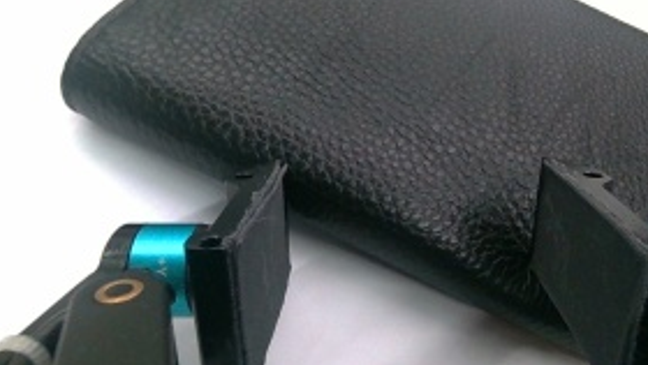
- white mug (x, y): can't see any white mug
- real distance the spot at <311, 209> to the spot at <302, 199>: 0.3 cm
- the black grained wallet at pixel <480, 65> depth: 15.5 cm
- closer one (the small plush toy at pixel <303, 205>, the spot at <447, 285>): can't see any small plush toy
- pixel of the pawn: not in frame
